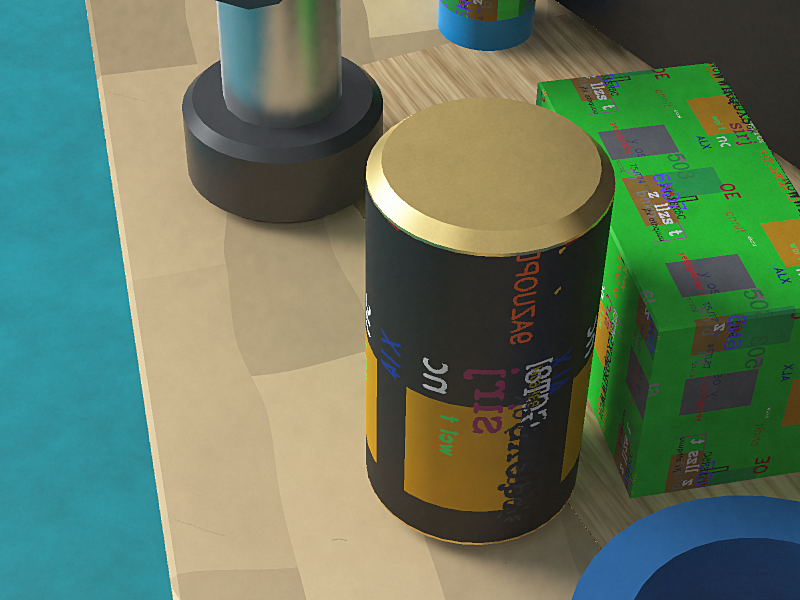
Distance from the box near (691, 282) to the can near (481, 314)? No need to be exact.
8 cm
Please tell me the depth of the can near (481, 314) as seen from the camera. No need to be exact.
41 cm
Where along the depth axis is the box near (691, 282), counting from the camera? No need to be exact.
46 cm
What distance separates the spot at pixel (722, 96) from the camera? No need to be exact.
52 cm
